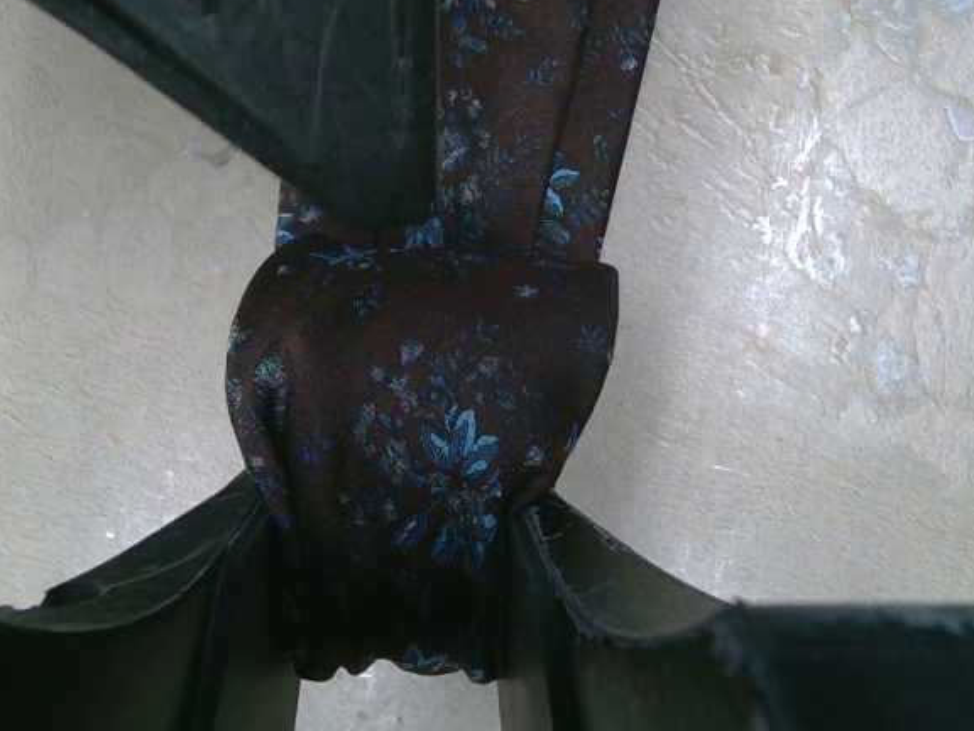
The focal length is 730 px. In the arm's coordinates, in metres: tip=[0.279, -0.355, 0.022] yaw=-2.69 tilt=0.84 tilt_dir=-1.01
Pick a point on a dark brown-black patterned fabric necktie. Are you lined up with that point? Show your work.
Dark brown-black patterned fabric necktie: at (418, 346)
Where the gripper would land if lowered vertically: (404, 448)
Error right in the picture: about 0.007 m
Error up in the picture: about 0.021 m
Picture right, in the arm's axes = (cos(yaw), sin(yaw)) = (cos(-2.69), sin(-2.69)) = (-0.900, -0.436)
Picture up, in the arm's axes = (-sin(yaw), cos(yaw)) = (0.436, -0.900)
Move = error right * picture right + error up * picture up = 0.007 * (-0.900, -0.436) + 0.021 * (0.436, -0.900) = (0.003, -0.022) m
Goal = tip + move = (0.279, -0.355) + (0.003, -0.022) = (0.282, -0.377) m
Distance to move = sqrt(0.003^2 + (-0.022)^2) = 0.022 m
Lined up (within 0.02 m)? 0.022 >= 0.02, so no
